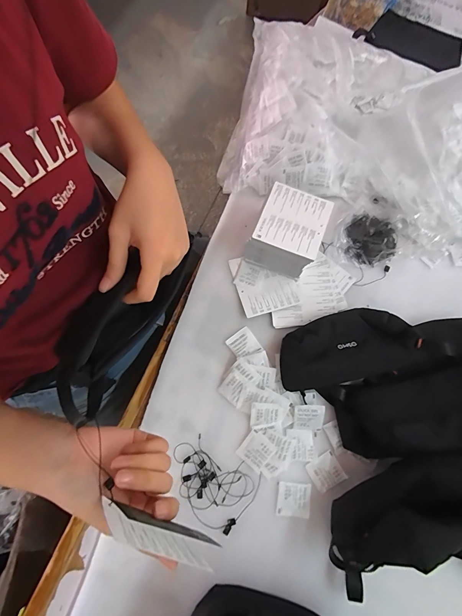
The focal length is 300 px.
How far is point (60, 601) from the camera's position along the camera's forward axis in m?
0.348

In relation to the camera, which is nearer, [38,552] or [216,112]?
[38,552]

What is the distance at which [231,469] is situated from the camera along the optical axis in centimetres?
39.4

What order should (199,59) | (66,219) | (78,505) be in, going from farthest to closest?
(199,59)
(66,219)
(78,505)

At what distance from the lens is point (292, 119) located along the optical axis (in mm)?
478

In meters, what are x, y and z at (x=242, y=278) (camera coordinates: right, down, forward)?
(0.017, -0.045, 0.462)

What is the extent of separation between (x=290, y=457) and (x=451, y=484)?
0.171 m

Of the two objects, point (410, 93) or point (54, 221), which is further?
point (410, 93)

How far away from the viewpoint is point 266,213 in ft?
1.381

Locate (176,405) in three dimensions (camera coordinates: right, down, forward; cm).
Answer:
(-7.5, 13.4, 41.7)

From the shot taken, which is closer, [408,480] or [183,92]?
[408,480]

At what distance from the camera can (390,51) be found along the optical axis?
557mm

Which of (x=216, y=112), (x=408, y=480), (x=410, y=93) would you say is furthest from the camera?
(x=216, y=112)

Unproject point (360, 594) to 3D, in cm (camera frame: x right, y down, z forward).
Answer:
(15.0, 33.2, 35.0)

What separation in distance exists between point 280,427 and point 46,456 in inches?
10.73

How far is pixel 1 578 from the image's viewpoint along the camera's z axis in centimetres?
46.8

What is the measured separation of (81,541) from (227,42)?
216.8 centimetres

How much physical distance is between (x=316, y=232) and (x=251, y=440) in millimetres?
293

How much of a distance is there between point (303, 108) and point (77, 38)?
332mm

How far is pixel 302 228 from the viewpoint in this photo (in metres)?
0.417

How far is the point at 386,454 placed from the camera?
0.386 metres

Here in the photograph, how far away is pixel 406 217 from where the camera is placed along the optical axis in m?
0.475

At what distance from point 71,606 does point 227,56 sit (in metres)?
2.138
